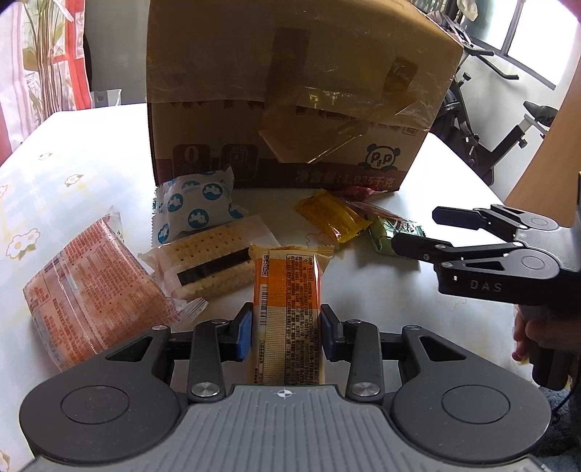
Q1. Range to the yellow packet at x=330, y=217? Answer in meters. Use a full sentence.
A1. Relative to the camera, the yellow packet at x=330, y=217 sits at a depth of 0.259 meters.

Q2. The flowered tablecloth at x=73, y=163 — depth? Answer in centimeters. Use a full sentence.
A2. From the lens, the flowered tablecloth at x=73, y=163 is about 26.2 centimeters away.

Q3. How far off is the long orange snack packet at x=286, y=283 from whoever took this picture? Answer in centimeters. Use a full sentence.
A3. The camera sees the long orange snack packet at x=286, y=283 at a depth of 14.7 centimeters.

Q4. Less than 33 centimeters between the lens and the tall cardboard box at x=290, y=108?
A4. yep

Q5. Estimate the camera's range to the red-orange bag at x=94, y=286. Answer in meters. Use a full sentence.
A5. Seen from the camera, the red-orange bag at x=94, y=286 lies at a depth of 0.125 meters.

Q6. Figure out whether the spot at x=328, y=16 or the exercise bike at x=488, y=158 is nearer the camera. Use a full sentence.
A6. In the comparison between the exercise bike at x=488, y=158 and the spot at x=328, y=16, the closer to the camera is the spot at x=328, y=16.

